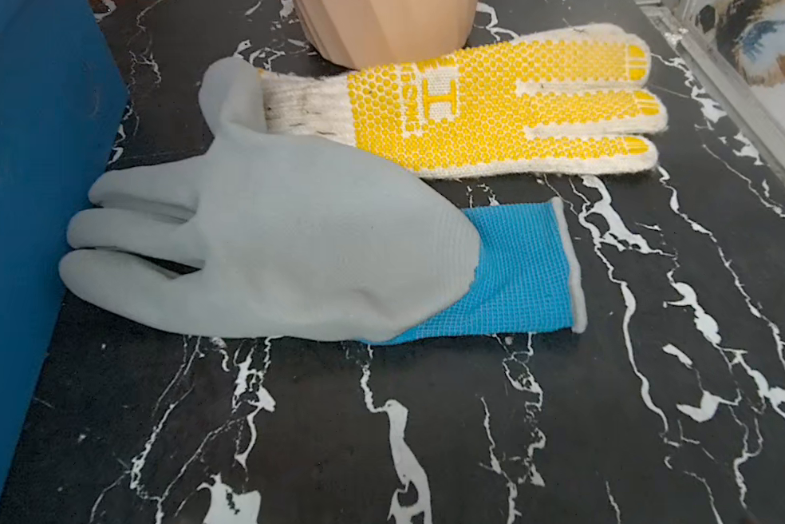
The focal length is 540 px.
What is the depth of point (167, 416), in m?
0.187
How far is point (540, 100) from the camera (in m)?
0.290
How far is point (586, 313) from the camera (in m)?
0.220
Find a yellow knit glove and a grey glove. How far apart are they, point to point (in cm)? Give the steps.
Yellow knit glove: at (534, 105), depth ≈ 28.8 cm
Grey glove: at (326, 248), depth ≈ 20.8 cm
Offset in the image plane ≈ 11.4 cm
Depth offset = 28.8 − 20.8 = 8.0 cm
Distance = √(offset in the image plane² + depth offset²) = √(11.4² + 8.0²) = 13.9 cm
